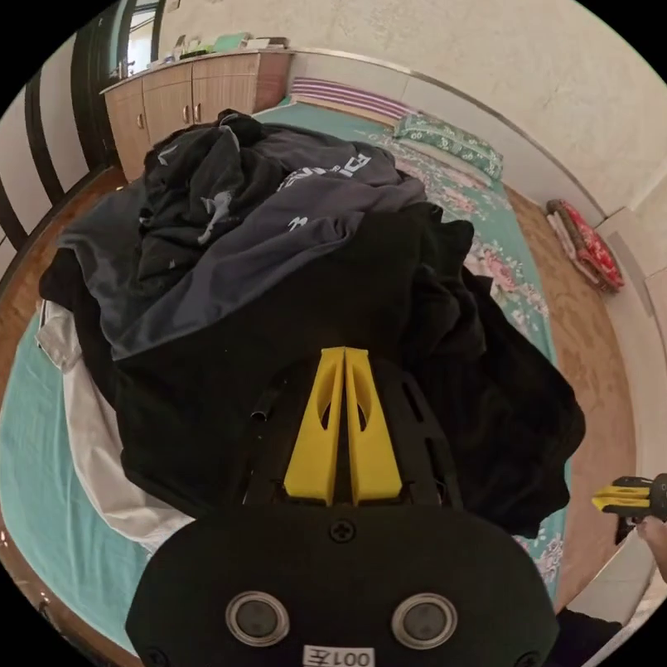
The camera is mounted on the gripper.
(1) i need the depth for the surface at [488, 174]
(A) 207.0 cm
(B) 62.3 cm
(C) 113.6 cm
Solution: C
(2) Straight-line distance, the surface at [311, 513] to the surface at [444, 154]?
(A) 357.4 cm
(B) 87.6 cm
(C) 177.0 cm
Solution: C
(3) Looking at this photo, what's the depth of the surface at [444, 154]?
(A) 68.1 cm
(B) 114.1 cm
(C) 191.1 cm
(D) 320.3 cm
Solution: B
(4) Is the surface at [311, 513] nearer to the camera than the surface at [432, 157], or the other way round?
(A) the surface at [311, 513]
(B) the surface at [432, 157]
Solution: A
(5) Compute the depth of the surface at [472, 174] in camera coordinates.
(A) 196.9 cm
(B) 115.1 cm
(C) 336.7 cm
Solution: B
